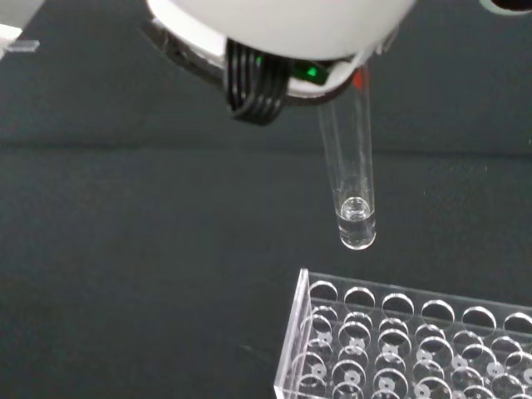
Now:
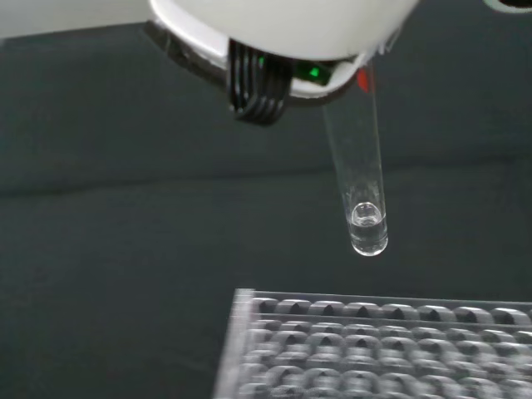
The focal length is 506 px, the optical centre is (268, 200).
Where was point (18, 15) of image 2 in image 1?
out of view
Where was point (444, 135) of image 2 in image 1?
out of view
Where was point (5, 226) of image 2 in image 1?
[67, 178]
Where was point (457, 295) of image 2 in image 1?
out of view
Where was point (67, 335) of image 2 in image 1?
[120, 296]
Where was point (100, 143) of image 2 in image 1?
[169, 104]
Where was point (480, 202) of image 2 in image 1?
out of view
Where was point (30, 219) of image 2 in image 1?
[93, 174]
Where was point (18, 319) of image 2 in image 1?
[72, 273]
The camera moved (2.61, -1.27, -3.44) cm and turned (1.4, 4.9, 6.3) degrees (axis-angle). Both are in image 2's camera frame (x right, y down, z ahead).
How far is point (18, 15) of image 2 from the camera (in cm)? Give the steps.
Same point in image 1: out of view, so can't triangulate
Depth ≈ 81.2 cm
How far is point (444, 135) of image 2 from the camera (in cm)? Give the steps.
Same point in image 1: out of view, so can't triangulate
Depth ≈ 55.2 cm
